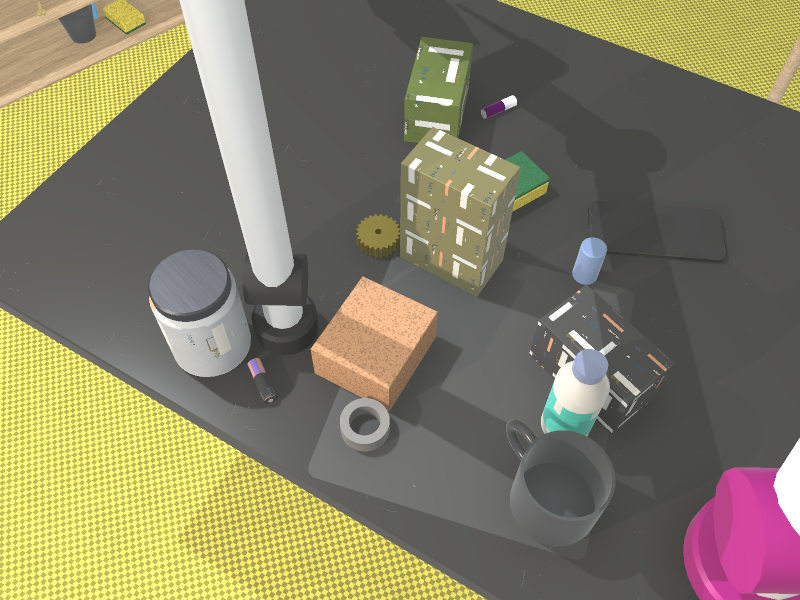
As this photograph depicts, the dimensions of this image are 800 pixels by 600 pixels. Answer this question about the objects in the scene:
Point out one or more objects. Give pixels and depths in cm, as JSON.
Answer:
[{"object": "box", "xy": [610, 337], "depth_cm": 79.9}]

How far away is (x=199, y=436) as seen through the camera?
4.938 ft

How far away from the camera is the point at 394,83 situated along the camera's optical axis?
1105 mm

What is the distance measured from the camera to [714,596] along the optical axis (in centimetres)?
70.4

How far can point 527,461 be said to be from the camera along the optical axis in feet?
2.509

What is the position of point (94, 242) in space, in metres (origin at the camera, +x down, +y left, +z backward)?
(-0.068, 0.363, -0.951)

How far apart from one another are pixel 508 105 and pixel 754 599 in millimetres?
659

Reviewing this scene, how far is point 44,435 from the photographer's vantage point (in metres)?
1.504

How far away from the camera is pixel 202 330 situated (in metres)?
0.772

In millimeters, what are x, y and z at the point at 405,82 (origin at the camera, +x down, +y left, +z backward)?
(-301, -8, -1106)

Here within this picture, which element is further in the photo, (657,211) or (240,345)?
(657,211)

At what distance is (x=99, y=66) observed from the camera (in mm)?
2061

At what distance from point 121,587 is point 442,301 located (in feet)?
2.753

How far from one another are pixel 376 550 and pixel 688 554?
0.749 m

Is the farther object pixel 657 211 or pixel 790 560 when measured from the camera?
pixel 657 211

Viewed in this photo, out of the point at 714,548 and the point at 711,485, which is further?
the point at 711,485

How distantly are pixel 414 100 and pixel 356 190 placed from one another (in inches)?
5.16

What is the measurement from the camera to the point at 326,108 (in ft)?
3.533
